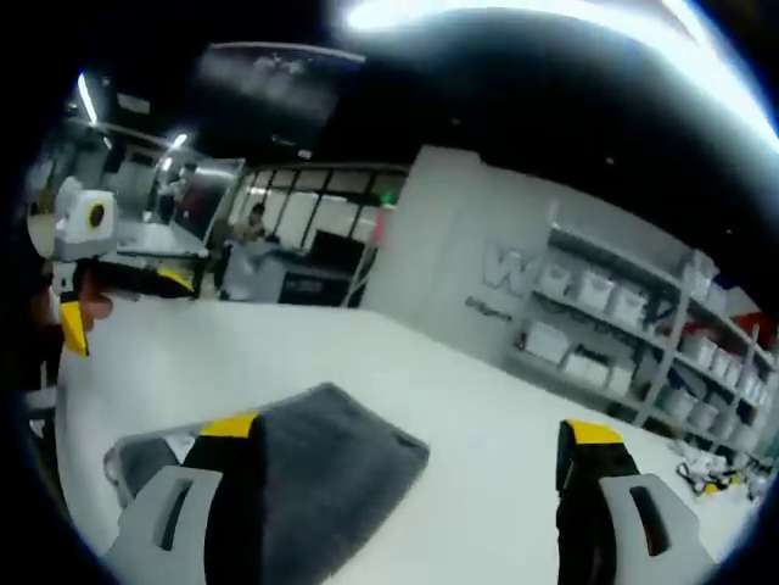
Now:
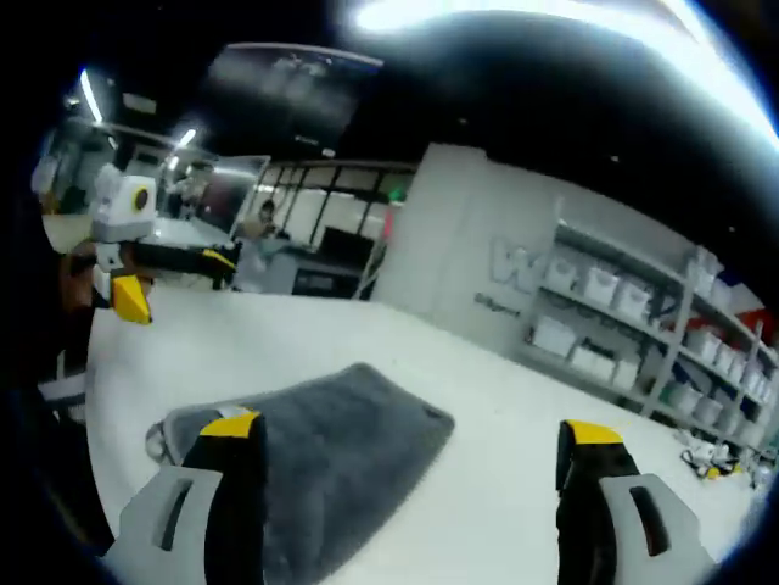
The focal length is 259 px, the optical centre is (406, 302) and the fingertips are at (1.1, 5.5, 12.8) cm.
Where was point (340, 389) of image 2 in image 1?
[305, 411]
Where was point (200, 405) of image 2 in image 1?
[149, 433]
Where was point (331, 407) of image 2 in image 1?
[295, 431]
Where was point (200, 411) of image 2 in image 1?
[147, 439]
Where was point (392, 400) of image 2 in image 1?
[361, 425]
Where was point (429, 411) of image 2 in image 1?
[401, 438]
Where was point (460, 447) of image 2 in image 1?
[436, 477]
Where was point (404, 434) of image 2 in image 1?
[373, 462]
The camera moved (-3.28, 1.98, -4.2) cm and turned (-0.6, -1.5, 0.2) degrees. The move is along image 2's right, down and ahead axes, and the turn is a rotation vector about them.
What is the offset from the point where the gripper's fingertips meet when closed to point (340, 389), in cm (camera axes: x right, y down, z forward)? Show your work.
In image 1: (305, 411)
Lens distortion: too large to triangulate
Estimated depth: about 32.9 cm
Right of the camera: about -9.0 cm
Down from the camera: about 11.7 cm
From the fingertips = (right, down, depth) - fingertips = (-9.0, 11.7, 32.9) - (1.1, 5.5, 12.8) = (-10.1, 6.2, 20.1) cm
Would the fingertips close on that exact spot? no
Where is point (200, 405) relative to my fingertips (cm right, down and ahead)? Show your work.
In image 1: (149, 433)
Lens distortion: too large to triangulate
Estimated depth: about 16.7 cm
Right of the camera: about -19.0 cm
Down from the camera: about 9.5 cm
From the fingertips = (right, down, depth) - fingertips = (-19.0, 9.5, 16.7) - (1.1, 5.5, 12.8) = (-20.1, 4.0, 3.9) cm
Would the fingertips close on that exact spot? no
